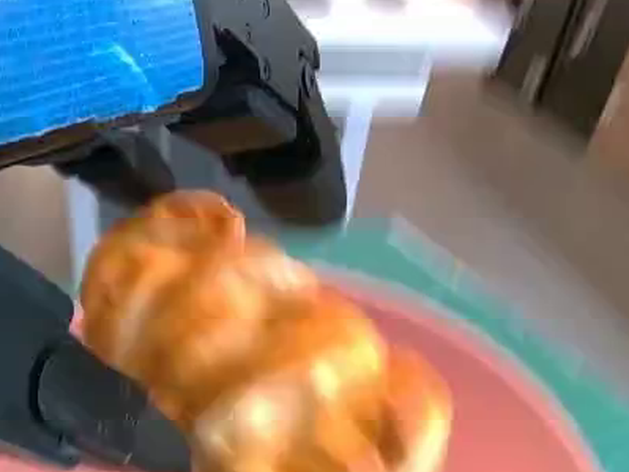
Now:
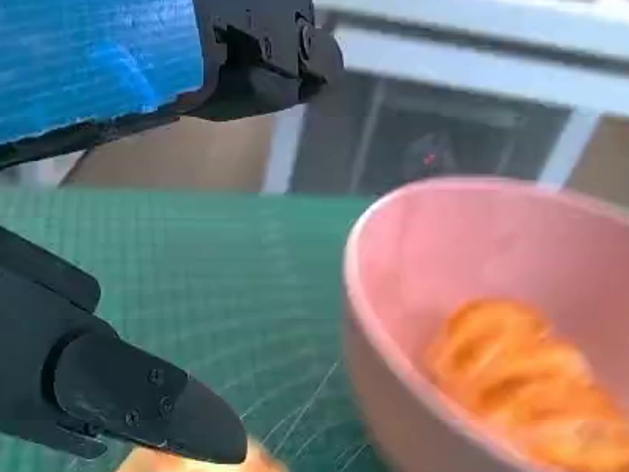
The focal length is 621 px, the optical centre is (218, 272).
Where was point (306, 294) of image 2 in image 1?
hidden
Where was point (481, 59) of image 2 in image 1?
hidden
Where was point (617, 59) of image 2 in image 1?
[372, 60]
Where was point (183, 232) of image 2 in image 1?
out of view
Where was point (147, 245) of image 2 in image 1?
out of view
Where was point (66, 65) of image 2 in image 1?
on the gripper
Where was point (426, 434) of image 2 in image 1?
out of view
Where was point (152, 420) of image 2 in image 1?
on the gripper
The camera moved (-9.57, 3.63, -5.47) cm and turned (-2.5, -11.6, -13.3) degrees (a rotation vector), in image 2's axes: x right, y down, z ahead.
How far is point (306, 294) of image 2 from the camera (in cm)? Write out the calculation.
Match in image 1: hidden, so can't triangulate
Depth by eye ≈ 38.3 cm
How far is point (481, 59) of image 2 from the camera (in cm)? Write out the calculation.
Match in image 1: hidden, so can't triangulate
Depth by eye ≈ 84.9 cm
